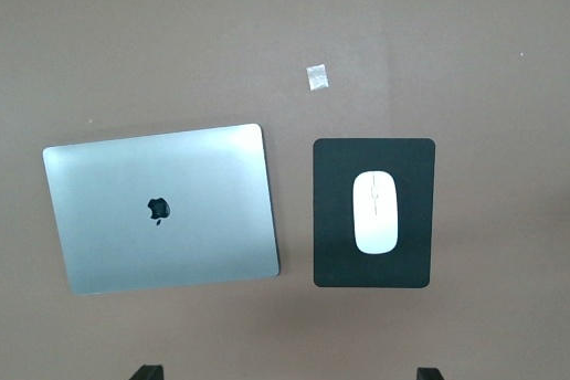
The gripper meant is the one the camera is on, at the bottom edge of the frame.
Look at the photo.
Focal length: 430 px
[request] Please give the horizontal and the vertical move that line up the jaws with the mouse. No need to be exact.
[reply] right by 9 centimeters / up by 5 centimeters
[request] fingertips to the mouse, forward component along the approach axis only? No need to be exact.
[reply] 43 centimeters
